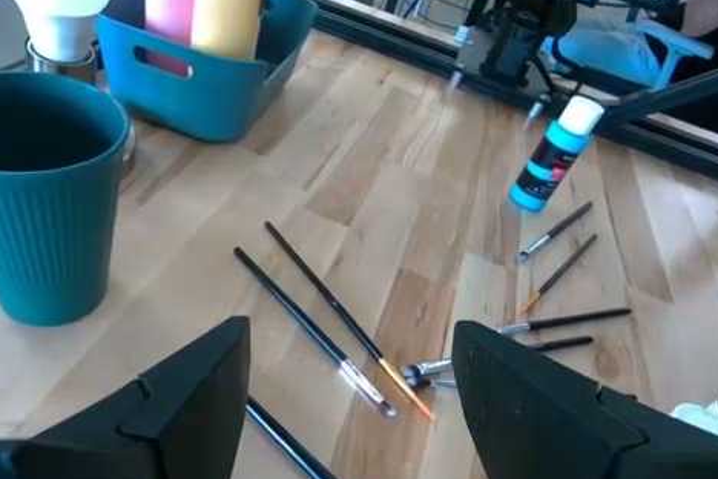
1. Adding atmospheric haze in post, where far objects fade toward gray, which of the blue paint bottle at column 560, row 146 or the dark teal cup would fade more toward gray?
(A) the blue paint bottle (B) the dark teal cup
A
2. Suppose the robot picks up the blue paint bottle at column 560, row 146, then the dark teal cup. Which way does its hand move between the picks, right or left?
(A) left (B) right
A
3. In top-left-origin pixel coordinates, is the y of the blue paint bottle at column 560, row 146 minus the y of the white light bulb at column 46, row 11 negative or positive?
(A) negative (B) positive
B
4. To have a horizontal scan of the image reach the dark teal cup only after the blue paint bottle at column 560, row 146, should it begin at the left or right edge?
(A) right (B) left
A
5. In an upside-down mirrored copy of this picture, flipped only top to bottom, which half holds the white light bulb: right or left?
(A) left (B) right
A
